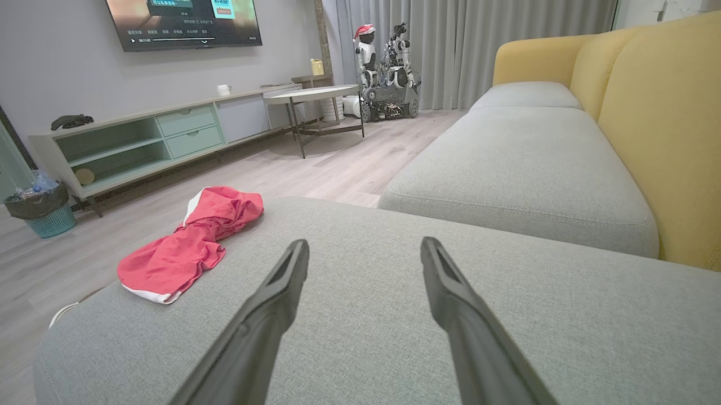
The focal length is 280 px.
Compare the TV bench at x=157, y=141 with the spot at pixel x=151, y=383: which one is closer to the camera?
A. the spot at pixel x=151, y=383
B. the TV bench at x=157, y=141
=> A. the spot at pixel x=151, y=383
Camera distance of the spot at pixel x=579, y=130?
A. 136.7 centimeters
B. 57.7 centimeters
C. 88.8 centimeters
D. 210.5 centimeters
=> C. 88.8 centimeters
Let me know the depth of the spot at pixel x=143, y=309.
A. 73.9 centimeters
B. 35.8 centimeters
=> B. 35.8 centimeters
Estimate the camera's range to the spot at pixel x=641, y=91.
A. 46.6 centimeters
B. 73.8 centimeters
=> B. 73.8 centimeters
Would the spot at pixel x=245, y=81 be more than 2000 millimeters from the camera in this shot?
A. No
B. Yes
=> B. Yes
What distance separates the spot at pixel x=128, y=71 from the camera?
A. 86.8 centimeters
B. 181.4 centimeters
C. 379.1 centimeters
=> B. 181.4 centimeters
